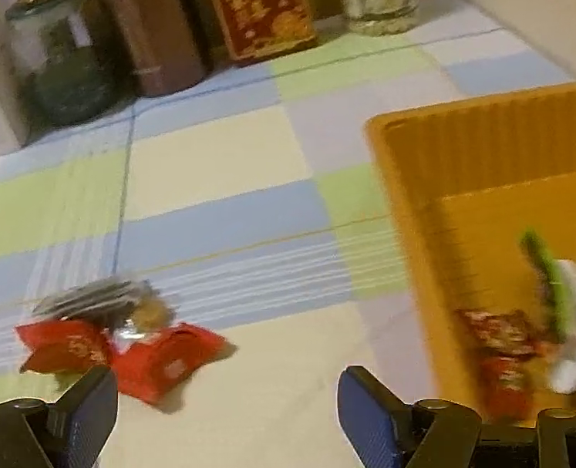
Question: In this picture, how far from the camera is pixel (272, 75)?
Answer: The camera is 0.650 m from pixel (272, 75).

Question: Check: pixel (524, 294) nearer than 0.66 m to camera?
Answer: yes

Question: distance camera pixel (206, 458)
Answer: 0.297 m from the camera.

